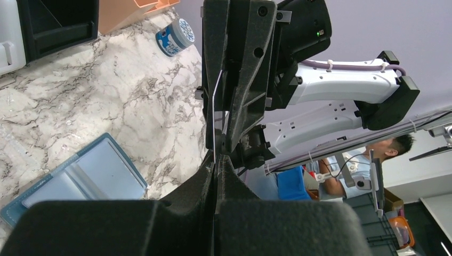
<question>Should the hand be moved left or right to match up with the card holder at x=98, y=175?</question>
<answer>The answer is left.</answer>
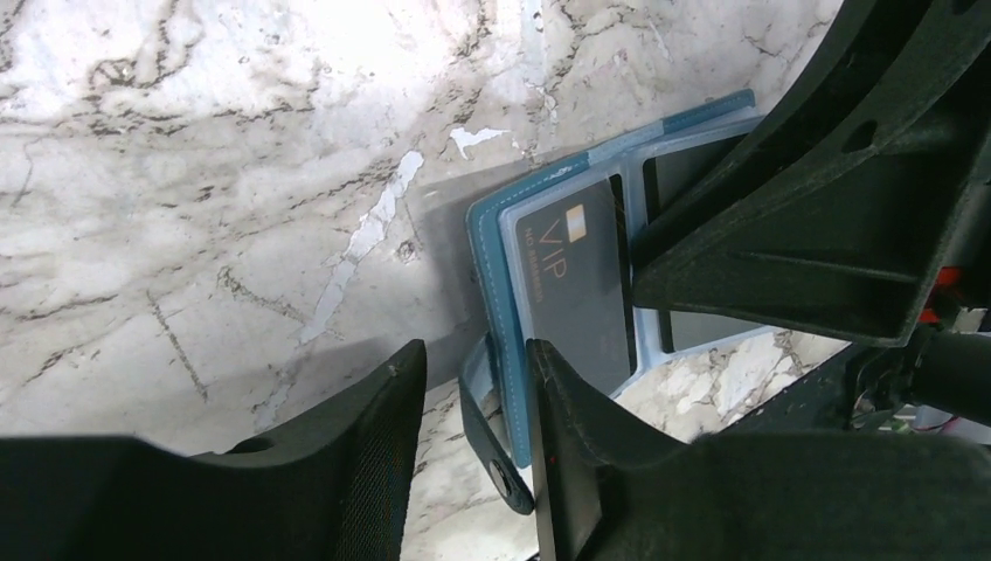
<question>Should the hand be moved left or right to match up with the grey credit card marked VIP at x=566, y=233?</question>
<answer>The answer is right.</answer>
